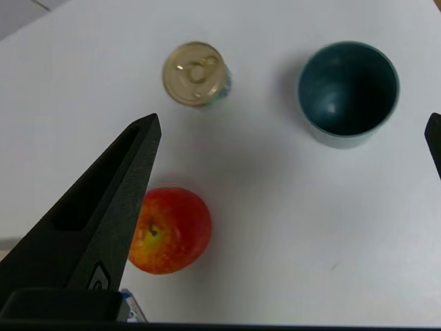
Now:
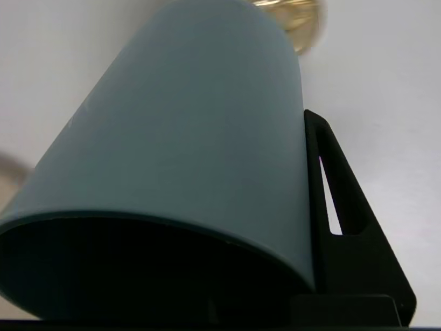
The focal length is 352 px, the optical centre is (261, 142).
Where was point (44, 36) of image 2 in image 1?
[34, 142]
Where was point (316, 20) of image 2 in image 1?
[217, 67]
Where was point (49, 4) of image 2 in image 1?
[34, 117]
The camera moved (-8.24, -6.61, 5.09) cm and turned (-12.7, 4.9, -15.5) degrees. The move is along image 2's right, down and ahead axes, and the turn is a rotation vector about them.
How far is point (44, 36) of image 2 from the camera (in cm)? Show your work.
Same point in image 1: (34, 142)
Lens distortion: small
Corrected for the turn = (34, 142) rotated by (12.7, -4.9, 15.5) degrees = (-3, -12)
Parallax in y = -12 - 36 = -48 px
Pixels from centre = -12 - 142 = -154 px
Depth = (focal length * move down - pixels from centre * move ahead) / parallax = (352 * (-6.61) - (-154) * 5.09) / (-48) = (-2326.72 - (-783.86)) / (-48) = -1542.86 / (-48) = 32.1 cm
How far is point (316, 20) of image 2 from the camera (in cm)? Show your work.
Same point in image 1: (217, 67)
Lens distortion: small
Corrected for the turn = (217, 67) rotated by (12.7, -4.9, 15.5) degrees = (216, -35)
Parallax in x = 216 - 316 = -100 px
Pixels from centre = 216 - 261 = -45 px
Depth = (focal length * move right - pixels from centre * move ahead) / parallax = (352 * (-8.24) - (-45) * 5.09) / (-100) = (-2900.48 - (-229.05)) / (-100) = -2671.43 / (-100) = 26.7 cm
